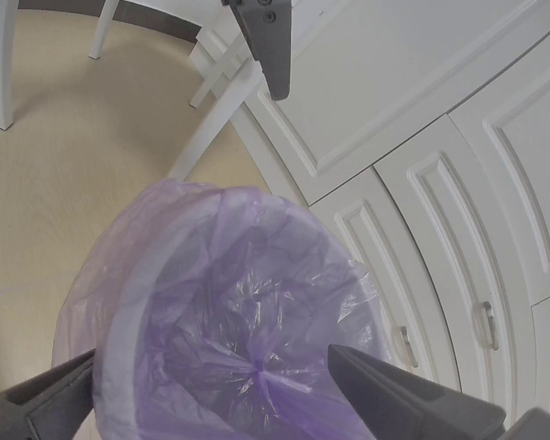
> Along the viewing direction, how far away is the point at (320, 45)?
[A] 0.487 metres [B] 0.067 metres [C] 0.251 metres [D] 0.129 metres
[A]
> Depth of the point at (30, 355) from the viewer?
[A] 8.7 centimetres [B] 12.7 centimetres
[B]
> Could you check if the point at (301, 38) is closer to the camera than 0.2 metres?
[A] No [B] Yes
[A]
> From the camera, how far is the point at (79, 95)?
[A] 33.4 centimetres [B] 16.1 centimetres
[A]
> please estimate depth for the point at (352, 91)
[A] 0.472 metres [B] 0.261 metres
[A]
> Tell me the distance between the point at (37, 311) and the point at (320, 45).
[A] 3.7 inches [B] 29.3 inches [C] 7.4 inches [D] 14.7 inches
[B]
